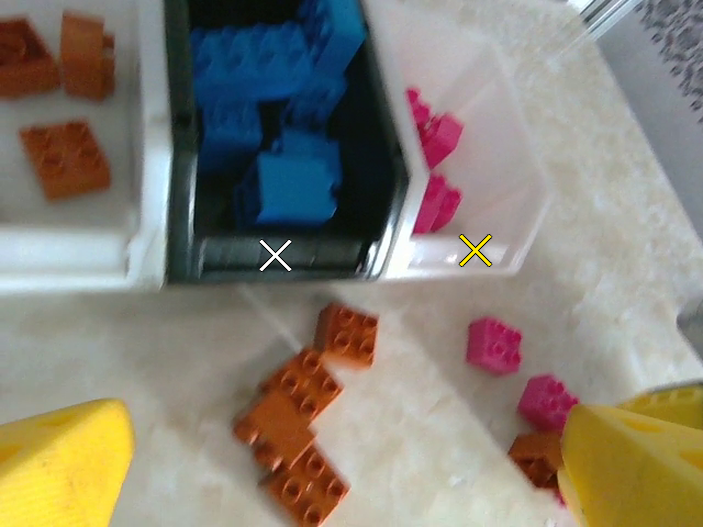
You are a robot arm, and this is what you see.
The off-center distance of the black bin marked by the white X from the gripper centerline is 3.8 cm left.
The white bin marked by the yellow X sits 21.9 cm from the gripper's fingertips.
